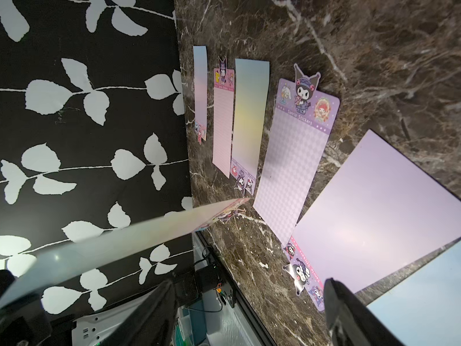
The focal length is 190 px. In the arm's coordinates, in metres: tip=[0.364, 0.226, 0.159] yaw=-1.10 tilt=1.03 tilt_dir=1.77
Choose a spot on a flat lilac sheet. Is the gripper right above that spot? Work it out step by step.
Flat lilac sheet: at (364, 215)
Where the gripper would land: (391, 219)
Error right in the image: about -0.022 m
Error up in the image: about -0.006 m (measured parallel to the ground, though from here the point appears above the landing spot)
Image right, in the arm's axes = (cos(yaw), sin(yaw)) = (cos(-1.10), sin(-1.10)) = (0.454, -0.891)
Image up, in the arm's axes = (-sin(yaw), cos(yaw)) = (0.891, 0.454)
Move = error right * image right + error up * image up = -0.022 * (0.454, -0.891) + (-0.006) * (0.891, 0.454) = (-0.015, 0.017) m
Goal = tip + move = (0.364, 0.226) + (-0.015, 0.017) = (0.349, 0.243) m
Distance to move = sqrt((-0.015)^2 + 0.017^2) = 0.023 m
Lined up (within 0.02 m)? 0.023 >= 0.02, so no
